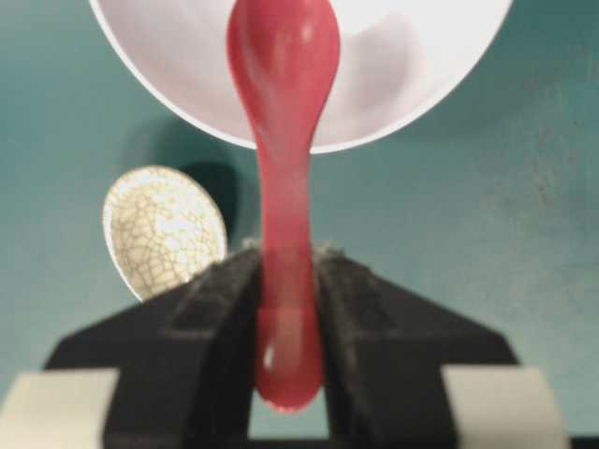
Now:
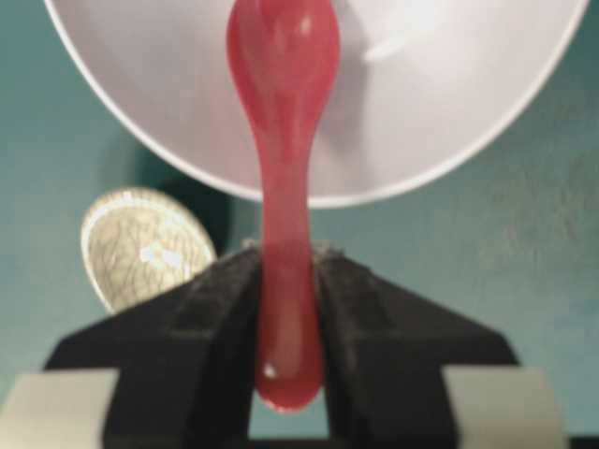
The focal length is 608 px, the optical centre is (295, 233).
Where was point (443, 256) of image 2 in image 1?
[431, 227]
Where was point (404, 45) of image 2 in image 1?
[385, 26]
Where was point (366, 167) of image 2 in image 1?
[354, 125]
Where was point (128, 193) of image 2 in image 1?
[147, 171]
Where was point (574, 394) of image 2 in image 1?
[560, 360]
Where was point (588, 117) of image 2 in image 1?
[551, 90]
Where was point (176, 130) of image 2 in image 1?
[190, 97]
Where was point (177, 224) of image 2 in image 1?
[189, 203]
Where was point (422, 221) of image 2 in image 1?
[410, 193]
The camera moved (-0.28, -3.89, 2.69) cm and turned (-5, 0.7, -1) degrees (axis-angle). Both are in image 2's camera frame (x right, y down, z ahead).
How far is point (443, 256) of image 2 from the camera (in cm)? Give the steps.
Same point in image 1: (431, 227)
Lens distortion: small
Without the rotation = (431, 227) rotated by (5, -0.7, 1) degrees = (424, 176)
Disparity in y = 176 - 256 = -80 px
Pixels from centre = 176 - 233 = -57 px
Depth = (focal length * move down - pixels from centre * move ahead) / disparity = (608 * (-3.89) - (-57) * 2.69) / (-80) = (-2365.12 - (-153.33)) / (-80) = -2211.79 / (-80) = 27.6 cm
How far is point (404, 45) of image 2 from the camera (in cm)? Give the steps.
Same point in image 1: (385, 26)
Lens distortion: small
Without the rotation = (385, 26) rotated by (5, -0.7, 1) degrees = (385, -33)
Disparity in y = -33 - 45 = -78 px
Pixels from centre = -33 - 233 = -266 px
Depth = (focal length * move down - pixels from centre * move ahead) / disparity = (608 * (-3.89) - (-266) * 2.69) / (-78) = (-2365.12 - (-715.54)) / (-78) = -1649.58 / (-78) = 21.1 cm
